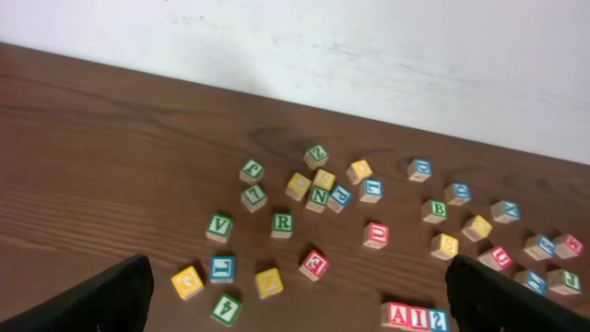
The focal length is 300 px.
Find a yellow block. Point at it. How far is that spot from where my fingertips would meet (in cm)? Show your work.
Where the fingertips would meet: pixel (294, 272), depth ≈ 9.5 cm
Yellow block: pixel (269, 282), depth ≈ 40.7 cm
Forward = object depth - fingertip depth = 40.7 - 9.5 = 31.2 cm
Right of the fingertips ≈ -3.7 cm
Down from the fingertips ≈ 12.5 cm
Straight-line distance = √(forward² + right² + down²) = √(31.2² + (-3.7)² + 12.5²) = 33.8 cm
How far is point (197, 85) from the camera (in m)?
0.594
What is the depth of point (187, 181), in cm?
49.0
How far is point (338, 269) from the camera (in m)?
0.464
